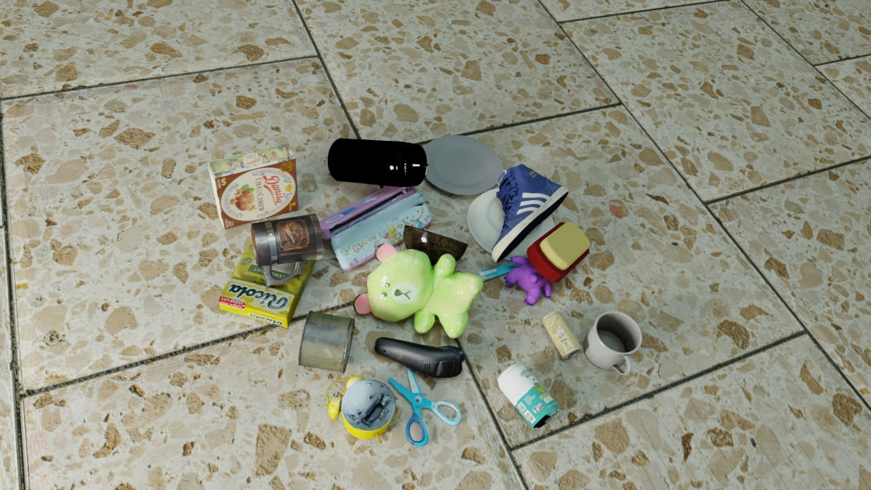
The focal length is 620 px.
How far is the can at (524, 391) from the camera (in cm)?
101.6
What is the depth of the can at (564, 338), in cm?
110.2
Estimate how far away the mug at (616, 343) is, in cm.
108.3
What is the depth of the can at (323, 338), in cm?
100.0
